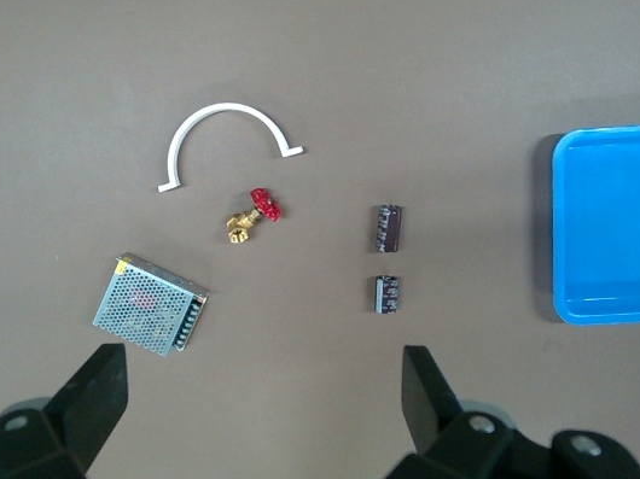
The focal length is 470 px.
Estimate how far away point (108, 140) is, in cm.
64.5
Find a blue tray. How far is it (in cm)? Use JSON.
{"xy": [612, 171], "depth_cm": 63.8}
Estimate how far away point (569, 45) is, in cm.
62.6
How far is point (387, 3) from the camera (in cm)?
62.4
